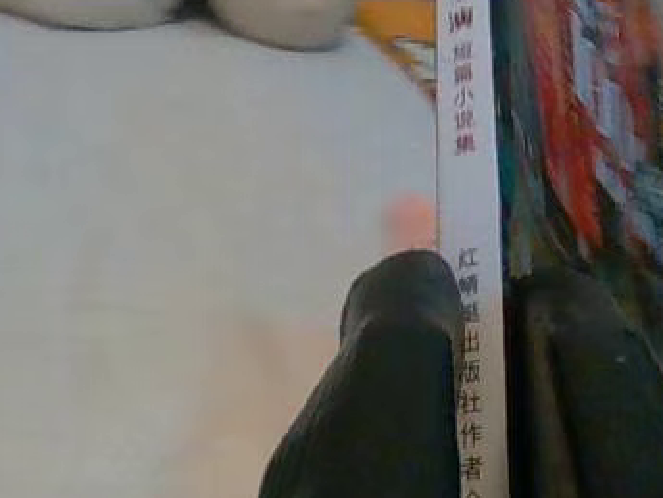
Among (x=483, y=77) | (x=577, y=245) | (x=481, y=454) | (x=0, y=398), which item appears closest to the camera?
(x=481, y=454)

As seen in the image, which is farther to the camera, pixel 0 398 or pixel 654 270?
pixel 0 398

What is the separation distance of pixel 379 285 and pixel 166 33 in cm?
88.6

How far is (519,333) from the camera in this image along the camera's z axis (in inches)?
3.36

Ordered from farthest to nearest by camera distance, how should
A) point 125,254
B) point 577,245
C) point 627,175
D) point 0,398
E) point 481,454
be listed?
point 125,254
point 0,398
point 627,175
point 577,245
point 481,454

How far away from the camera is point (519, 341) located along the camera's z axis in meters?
0.09

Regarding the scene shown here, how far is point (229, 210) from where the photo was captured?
1.962 feet

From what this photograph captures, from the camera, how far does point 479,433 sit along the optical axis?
0.09 meters

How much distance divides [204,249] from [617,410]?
494 millimetres

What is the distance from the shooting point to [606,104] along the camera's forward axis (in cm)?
17.5

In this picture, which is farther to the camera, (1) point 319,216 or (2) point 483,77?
(1) point 319,216

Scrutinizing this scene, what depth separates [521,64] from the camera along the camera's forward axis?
0.397 feet

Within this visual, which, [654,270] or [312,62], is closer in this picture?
[654,270]

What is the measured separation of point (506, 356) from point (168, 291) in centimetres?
42.7

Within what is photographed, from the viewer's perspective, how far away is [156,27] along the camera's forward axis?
929 millimetres

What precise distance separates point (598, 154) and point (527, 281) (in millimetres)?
84

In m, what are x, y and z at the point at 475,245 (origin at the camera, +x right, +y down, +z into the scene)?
(0.018, 0.000, 0.096)

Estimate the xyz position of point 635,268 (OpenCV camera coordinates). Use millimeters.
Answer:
(69, 5, 174)

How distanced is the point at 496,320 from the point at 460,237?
0.040ft

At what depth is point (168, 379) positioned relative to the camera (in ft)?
1.41

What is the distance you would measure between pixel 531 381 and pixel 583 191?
0.264 feet

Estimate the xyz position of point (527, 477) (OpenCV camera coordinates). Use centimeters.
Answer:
(1.9, 2.3, 7.7)

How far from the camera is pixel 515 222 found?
0.341ft
